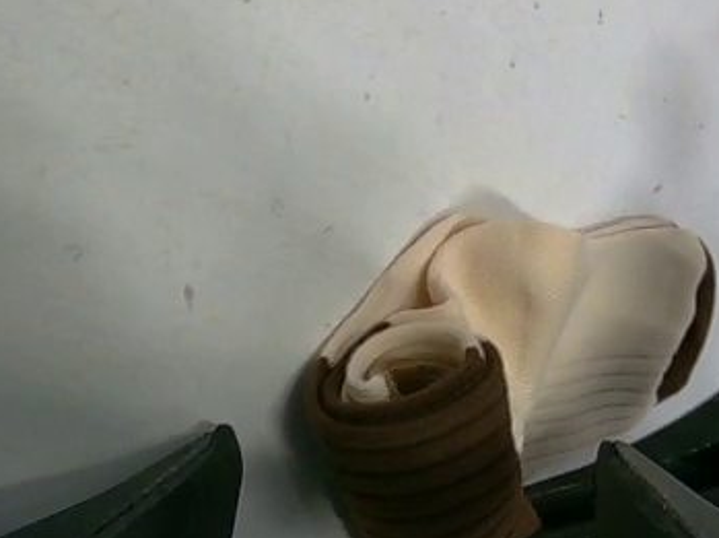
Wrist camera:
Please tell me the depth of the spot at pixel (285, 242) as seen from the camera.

15.8 centimetres.

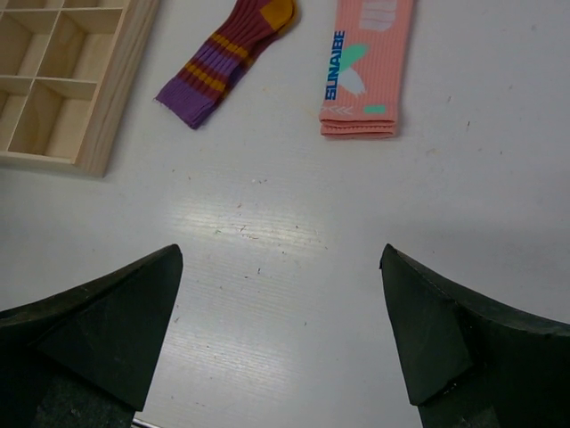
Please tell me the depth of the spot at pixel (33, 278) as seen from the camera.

45.0 centimetres.

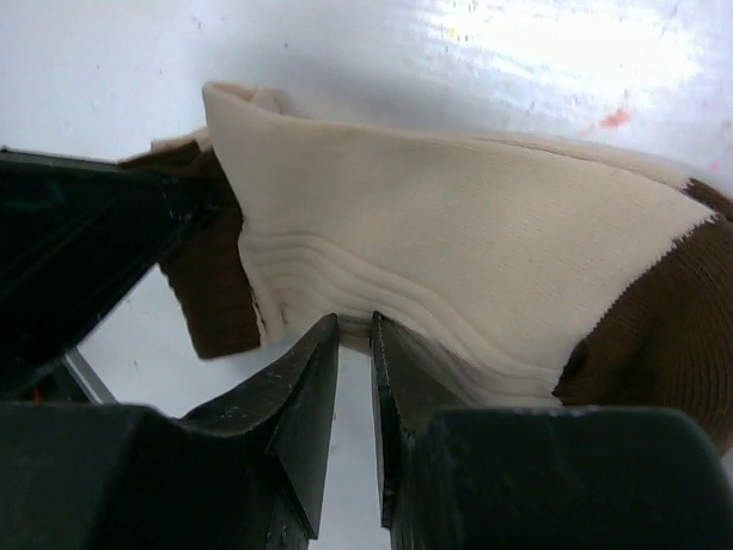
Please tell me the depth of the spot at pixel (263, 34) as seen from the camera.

16.6 centimetres.

